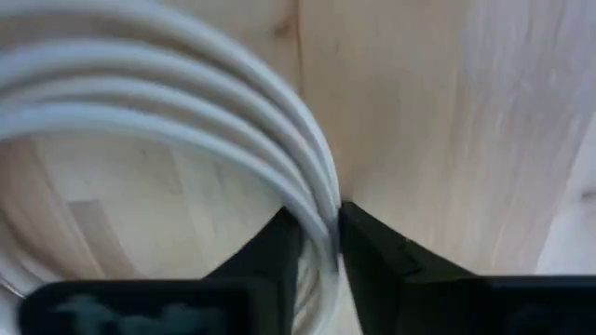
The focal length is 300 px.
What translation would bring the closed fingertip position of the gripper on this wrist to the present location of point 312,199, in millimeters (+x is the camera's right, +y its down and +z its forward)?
(-6, -8, -15)

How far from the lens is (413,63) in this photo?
8.3 cm

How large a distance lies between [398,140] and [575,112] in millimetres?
52

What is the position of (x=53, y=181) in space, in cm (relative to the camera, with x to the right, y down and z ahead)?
(-7.8, 0.5, 9.7)

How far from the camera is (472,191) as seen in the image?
0.330 feet

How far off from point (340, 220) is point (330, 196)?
13 millimetres

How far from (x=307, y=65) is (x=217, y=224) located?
0.061 meters

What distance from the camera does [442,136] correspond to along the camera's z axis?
0.092 metres

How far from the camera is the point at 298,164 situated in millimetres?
91

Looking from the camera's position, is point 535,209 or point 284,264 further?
point 535,209

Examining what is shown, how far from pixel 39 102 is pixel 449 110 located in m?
0.113

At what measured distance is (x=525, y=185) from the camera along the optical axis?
9.9cm

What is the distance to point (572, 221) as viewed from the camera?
0.346 feet

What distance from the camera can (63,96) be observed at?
79mm

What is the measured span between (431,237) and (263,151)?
0.229 ft

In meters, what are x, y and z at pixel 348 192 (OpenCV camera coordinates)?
(0.017, 0.008, 0.099)

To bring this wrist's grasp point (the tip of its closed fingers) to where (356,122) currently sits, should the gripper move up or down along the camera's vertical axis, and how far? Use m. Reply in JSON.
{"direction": "up", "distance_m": 0.031}

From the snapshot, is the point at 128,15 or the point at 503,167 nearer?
the point at 128,15

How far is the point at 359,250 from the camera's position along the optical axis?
0.283 feet

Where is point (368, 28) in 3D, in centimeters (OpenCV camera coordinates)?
(1.9, -3.6, 7.9)

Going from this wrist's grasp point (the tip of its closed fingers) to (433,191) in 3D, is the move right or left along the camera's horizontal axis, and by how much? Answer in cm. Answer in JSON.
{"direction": "right", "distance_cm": 3.5}

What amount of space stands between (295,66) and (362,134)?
29 millimetres

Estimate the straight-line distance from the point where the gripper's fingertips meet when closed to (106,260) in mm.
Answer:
84

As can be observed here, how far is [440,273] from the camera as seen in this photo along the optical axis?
0.202 ft
